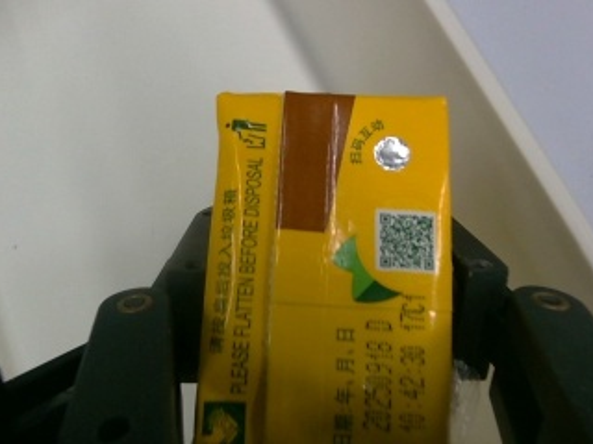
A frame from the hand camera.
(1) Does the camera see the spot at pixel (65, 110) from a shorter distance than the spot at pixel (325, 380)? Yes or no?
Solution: no
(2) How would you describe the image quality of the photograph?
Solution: Slightly soft and grainy
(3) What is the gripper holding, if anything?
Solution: A yellow drink carton
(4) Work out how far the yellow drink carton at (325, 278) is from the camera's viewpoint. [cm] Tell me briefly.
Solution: About 7.2cm from the camera.
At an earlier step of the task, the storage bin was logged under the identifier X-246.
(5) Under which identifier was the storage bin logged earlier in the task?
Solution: The storage bin was logged under the identifier X-246.
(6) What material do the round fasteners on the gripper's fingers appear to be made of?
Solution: Metal
